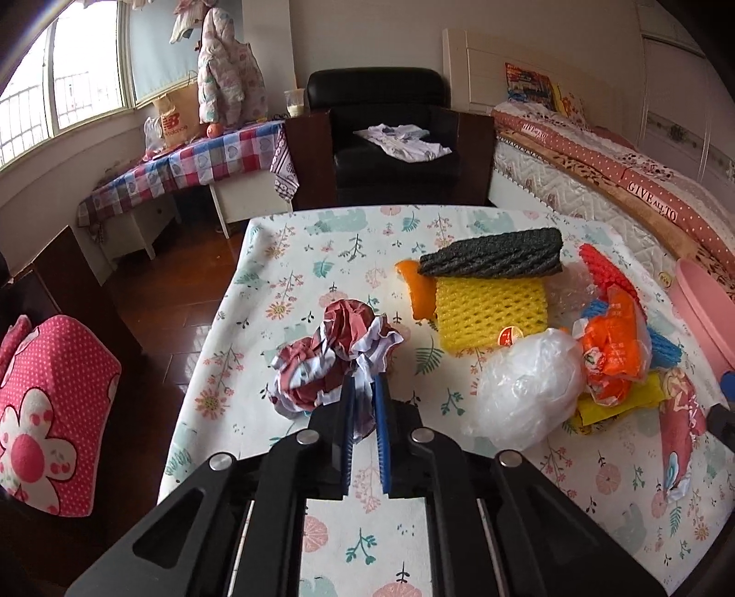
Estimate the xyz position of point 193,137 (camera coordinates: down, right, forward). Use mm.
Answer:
(-932, -923, 1091)

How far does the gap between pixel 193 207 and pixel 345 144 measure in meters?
1.129

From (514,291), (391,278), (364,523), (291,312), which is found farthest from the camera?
(391,278)

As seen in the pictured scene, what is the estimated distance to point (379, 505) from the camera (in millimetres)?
118

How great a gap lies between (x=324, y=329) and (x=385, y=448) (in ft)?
0.274

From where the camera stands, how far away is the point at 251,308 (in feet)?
0.715

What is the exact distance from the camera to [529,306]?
169mm

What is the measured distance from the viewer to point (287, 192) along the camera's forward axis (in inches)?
44.18

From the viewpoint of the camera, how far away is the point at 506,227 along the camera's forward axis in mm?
296

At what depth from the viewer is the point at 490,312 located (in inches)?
6.93

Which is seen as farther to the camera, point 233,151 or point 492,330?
point 233,151

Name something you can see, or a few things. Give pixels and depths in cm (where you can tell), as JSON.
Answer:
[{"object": "clear plastic bag", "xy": [528, 391]}, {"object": "crumpled red-and-white wrapper", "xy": [330, 361], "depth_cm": 13.8}, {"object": "yellow foam net", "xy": [491, 308]}]

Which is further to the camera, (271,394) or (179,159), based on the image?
(179,159)

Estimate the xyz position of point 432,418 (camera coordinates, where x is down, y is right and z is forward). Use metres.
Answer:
(0.061, 0.038, 0.152)

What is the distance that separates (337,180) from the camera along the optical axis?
3.600 feet

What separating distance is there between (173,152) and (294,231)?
1.248 metres

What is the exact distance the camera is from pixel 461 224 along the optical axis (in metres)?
0.299
